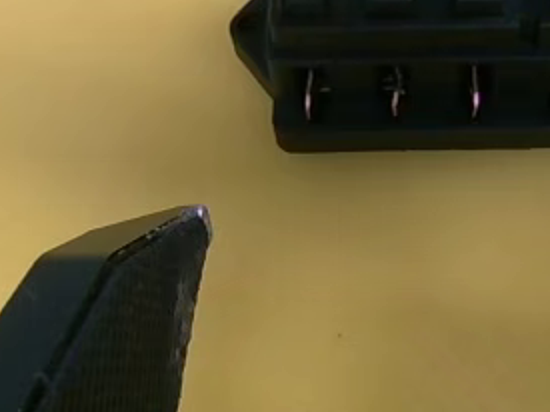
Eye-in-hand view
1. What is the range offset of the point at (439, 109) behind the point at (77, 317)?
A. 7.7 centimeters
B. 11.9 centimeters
A. 7.7 centimeters
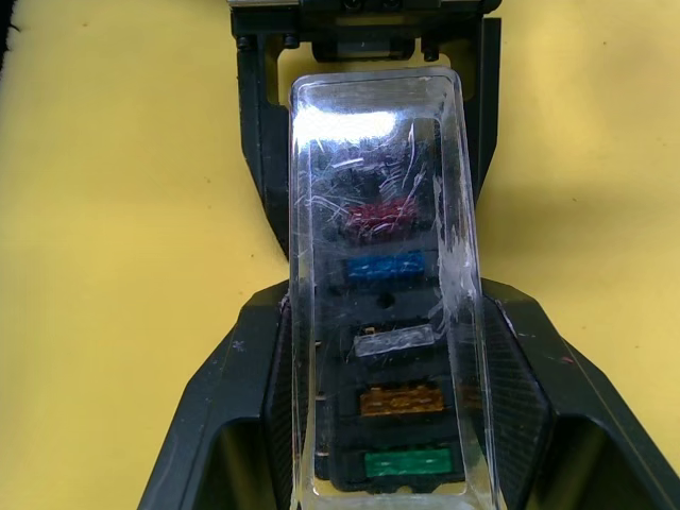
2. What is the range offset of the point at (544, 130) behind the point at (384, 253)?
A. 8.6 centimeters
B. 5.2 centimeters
B. 5.2 centimeters
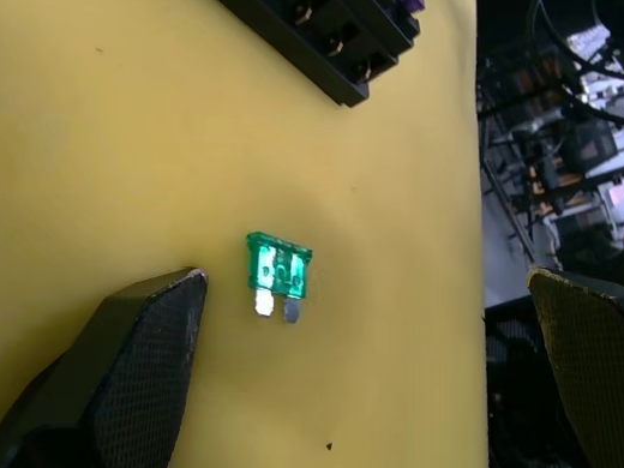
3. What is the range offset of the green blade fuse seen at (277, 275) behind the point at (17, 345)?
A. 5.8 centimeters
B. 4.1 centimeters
B. 4.1 centimeters
